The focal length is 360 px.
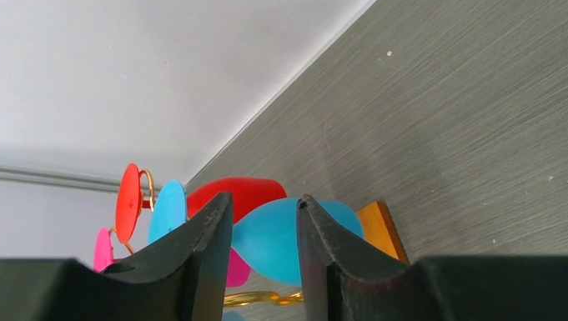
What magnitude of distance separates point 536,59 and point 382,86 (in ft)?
0.664

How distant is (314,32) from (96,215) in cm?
71.6

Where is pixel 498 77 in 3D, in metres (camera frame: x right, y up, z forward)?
(0.253, 0.099, 0.432)

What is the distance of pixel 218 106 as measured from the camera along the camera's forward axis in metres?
0.790

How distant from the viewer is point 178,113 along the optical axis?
2.584 feet

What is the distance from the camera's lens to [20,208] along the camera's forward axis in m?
0.820

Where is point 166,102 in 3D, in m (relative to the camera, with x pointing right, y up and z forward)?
(-0.250, 0.122, 0.753)

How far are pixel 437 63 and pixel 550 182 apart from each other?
0.670 ft

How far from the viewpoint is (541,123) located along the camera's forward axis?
39.1 centimetres

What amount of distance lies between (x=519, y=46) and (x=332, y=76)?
297mm

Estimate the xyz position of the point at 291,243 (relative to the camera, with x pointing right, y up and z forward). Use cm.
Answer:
(0.6, -6.5, 28.7)

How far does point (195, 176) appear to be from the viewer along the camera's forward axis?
1021 millimetres

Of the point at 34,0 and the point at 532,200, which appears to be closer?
the point at 532,200

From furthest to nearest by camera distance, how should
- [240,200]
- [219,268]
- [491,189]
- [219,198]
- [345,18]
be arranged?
[345,18]
[491,189]
[240,200]
[219,198]
[219,268]

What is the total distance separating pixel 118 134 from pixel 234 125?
0.268 metres

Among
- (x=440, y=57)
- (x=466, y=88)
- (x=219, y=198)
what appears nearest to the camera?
(x=219, y=198)

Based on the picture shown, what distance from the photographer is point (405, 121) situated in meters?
0.518

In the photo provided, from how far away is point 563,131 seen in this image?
1.231ft

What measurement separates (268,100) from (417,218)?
0.428 metres

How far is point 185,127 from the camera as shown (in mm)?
835

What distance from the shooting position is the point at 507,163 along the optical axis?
40.9 centimetres

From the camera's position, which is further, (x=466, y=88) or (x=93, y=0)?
(x=93, y=0)

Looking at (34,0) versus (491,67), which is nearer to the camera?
(491,67)
